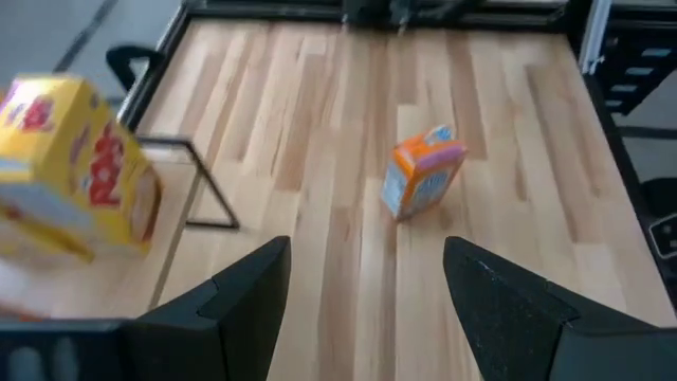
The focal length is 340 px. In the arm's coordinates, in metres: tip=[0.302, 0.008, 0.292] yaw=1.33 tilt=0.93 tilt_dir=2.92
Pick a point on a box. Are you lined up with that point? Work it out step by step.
Box: pixel (426, 159)
Where the gripper would land, going straight down: (360, 367)
Error right in the image ≈ 0.071 m
Error up in the image ≈ 0.176 m
Image right, in the arm's axes = (cos(yaw), sin(yaw)) = (cos(1.33), sin(1.33)) = (0.238, 0.971)
Image up, in the arm's axes = (-sin(yaw), cos(yaw)) = (-0.971, 0.238)
Move = error right × image right + error up × image up = 0.071 × (0.238, 0.971) + 0.176 × (-0.971, 0.238) = (-0.154, 0.111) m
Goal = tip + move = (0.302, 0.008) + (-0.154, 0.111) = (0.148, 0.119) m
Distance to move = √((-0.154)² + 0.111²) = 0.190 m
Lined up (within 0.02 m)? 0.190 ≥ 0.02, so no
